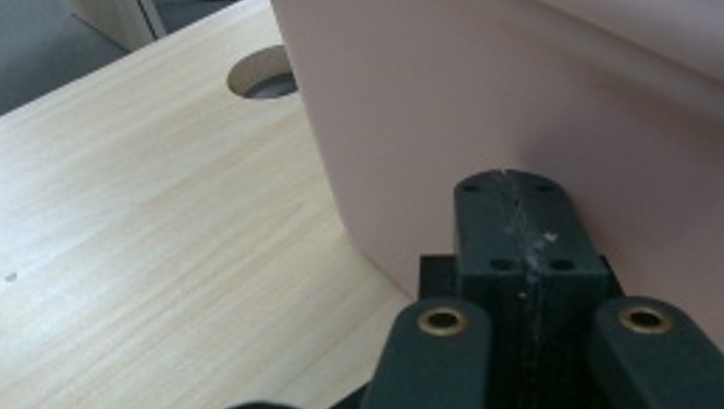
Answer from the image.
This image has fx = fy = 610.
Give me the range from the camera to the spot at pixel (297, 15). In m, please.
It's 0.163 m away.

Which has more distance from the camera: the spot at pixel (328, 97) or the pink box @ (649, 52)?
It's the spot at pixel (328, 97).

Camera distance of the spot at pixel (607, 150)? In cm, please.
Roughly 8.3 cm.

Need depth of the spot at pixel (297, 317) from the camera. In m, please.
The spot at pixel (297, 317) sits about 0.207 m away.

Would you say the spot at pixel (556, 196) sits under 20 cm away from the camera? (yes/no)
yes

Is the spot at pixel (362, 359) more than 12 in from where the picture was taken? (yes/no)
no

